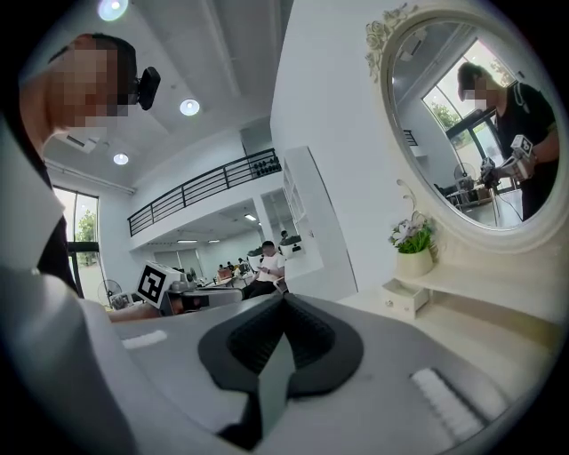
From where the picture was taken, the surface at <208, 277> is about 5.74 metres away.
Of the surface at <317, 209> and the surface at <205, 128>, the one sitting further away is the surface at <205, 128>.
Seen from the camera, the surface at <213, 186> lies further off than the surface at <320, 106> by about 2.86 metres.
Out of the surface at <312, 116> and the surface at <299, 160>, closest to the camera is the surface at <312, 116>.
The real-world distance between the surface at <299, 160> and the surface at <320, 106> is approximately 0.55 metres.
